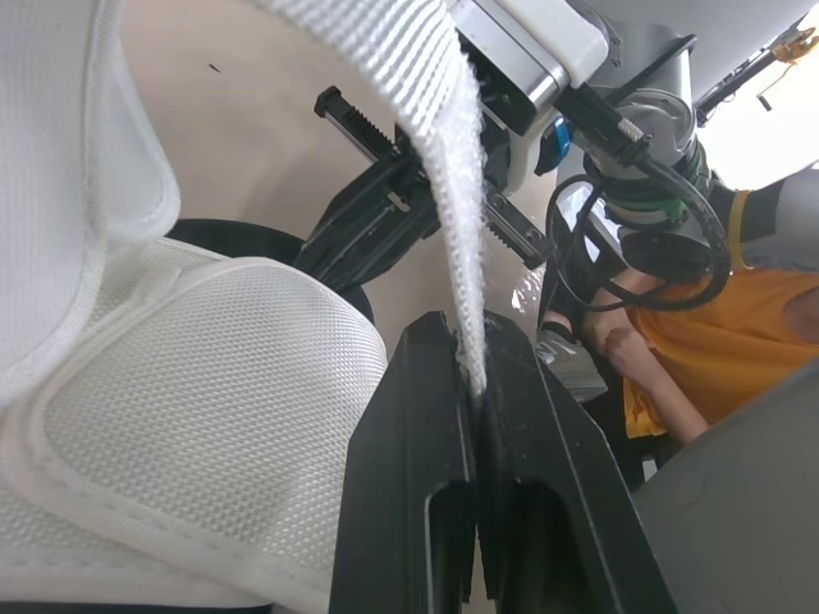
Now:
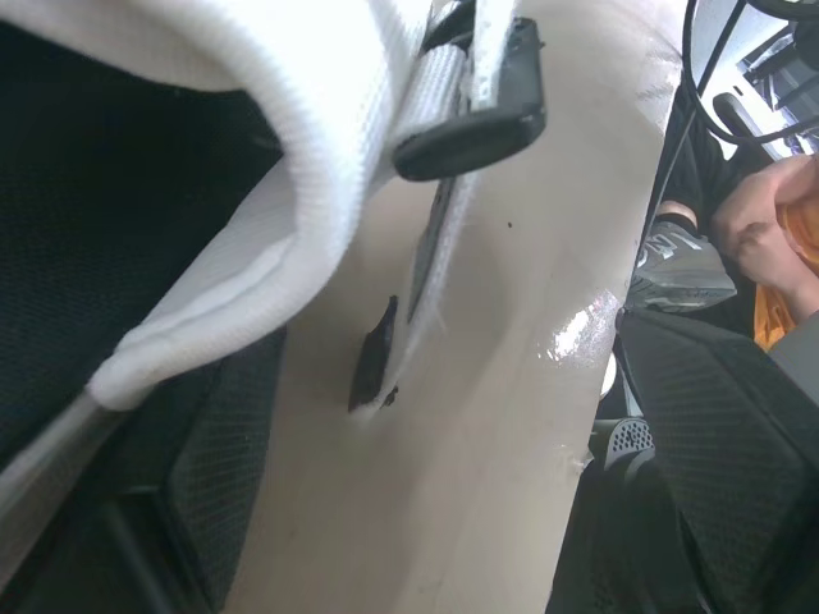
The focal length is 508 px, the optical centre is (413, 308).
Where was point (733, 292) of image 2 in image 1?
[605, 389]
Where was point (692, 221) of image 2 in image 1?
[568, 328]
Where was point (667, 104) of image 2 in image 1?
[538, 298]
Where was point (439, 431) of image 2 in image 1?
out of view
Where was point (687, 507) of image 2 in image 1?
on the gripper
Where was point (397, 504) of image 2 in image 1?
out of view
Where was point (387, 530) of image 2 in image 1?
out of view
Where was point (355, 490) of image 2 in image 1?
out of view
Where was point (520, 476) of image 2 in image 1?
out of view
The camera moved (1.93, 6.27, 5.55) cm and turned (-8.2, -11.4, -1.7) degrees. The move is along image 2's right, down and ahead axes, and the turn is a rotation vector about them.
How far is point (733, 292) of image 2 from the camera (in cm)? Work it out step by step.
Same point in image 1: (605, 389)
Lens distortion: small
With the camera's turn undone = (605, 389) rotated by (8.2, 11.4, 1.7) degrees = (726, 328)
Shift in y = 328 - 292 = 36 px
Pixels from centre = 328 - 308 = 20 px
Depth = (focal length * move down - pixels from centre * move ahead) / shift = (508 * 6.27 - 20 * 5.55) / 36 = (3185.16 - 111) / 36 = 3074.16 / 36 = 85.4 cm
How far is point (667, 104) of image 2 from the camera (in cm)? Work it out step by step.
Same point in image 1: (538, 298)
Lens distortion: small
With the camera's turn undone = (538, 298) rotated by (8.2, 11.4, 1.7) degrees = (656, 226)
Shift in y = 226 - 104 = 122 px
Pixels from centre = 226 - 308 = -82 px
Depth = (focal length * move down - pixels from centre * move ahead) / shift = (508 * 6.27 - (-82) * 5.55) / 122 = (3185.16 - (-455.1)) / 122 = 3640.26 / 122 = 29.8 cm
